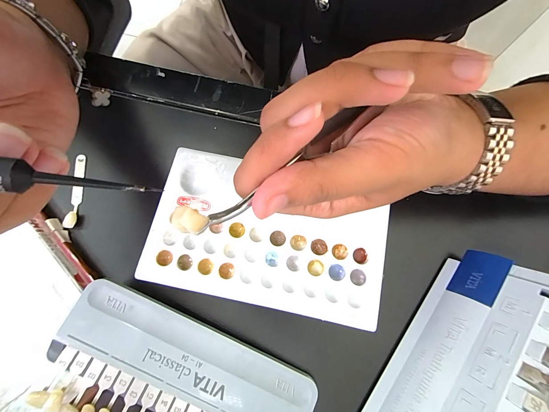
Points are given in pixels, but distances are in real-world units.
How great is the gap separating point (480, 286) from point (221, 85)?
225mm

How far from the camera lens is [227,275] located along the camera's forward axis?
16.2cm

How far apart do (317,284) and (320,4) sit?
0.631 feet

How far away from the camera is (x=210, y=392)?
0.463 ft

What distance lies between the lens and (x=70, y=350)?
0.459ft

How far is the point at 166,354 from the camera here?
14.3 cm

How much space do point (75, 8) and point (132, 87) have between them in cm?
6.6

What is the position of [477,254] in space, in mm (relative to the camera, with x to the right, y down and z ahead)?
(128, 31, 159)

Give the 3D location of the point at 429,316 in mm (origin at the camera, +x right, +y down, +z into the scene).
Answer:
(95, 68, 155)

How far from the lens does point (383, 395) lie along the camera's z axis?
0.144 m

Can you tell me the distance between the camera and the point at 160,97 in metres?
0.202

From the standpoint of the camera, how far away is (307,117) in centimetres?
8.1

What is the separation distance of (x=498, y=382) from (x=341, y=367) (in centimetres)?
7.6

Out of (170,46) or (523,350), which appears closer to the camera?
(523,350)

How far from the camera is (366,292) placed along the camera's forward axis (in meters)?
0.157

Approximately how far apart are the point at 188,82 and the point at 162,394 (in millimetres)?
215

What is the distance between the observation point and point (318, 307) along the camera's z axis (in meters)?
0.155

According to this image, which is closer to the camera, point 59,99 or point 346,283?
point 59,99

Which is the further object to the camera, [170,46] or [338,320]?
[170,46]

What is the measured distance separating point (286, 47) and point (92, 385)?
34.5cm

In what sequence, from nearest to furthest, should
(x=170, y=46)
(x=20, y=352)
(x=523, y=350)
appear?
(x=523, y=350), (x=20, y=352), (x=170, y=46)

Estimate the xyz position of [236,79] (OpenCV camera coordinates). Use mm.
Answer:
(-55, -181, 363)

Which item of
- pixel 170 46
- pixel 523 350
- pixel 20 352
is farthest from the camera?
pixel 170 46
